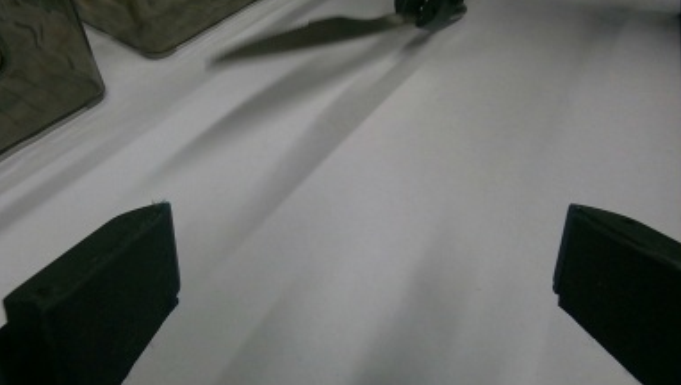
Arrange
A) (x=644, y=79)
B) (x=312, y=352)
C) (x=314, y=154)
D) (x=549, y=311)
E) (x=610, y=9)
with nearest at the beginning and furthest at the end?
(x=312, y=352)
(x=549, y=311)
(x=314, y=154)
(x=644, y=79)
(x=610, y=9)

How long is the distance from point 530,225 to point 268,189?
11.8 cm

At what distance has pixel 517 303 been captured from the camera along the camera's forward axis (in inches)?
5.96

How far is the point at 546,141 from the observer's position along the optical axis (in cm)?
21.1

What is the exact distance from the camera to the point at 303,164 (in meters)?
0.177

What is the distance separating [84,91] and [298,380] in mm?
156

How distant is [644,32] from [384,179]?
0.909ft

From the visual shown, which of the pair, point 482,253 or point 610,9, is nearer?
point 482,253

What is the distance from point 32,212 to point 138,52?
0.345 ft

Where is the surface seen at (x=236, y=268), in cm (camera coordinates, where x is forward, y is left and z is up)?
(14.3, 3.9, -2.8)

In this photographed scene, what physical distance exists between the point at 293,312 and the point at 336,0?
22.2cm

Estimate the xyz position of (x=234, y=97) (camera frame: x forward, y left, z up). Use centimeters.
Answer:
(19.7, 5.5, 4.9)

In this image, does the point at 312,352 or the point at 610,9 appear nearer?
the point at 312,352

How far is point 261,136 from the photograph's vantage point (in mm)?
184

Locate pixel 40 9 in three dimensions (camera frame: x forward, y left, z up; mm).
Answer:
(141, 113, 69)

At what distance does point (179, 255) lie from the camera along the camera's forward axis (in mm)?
141

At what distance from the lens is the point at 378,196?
0.565 feet

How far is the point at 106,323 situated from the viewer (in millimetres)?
62

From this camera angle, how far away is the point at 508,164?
19.6cm

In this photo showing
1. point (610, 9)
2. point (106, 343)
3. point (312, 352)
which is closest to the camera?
point (106, 343)

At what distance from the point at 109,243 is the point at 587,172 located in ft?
0.710

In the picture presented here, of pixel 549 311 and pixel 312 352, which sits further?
pixel 549 311

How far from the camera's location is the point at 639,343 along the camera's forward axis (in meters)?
0.066
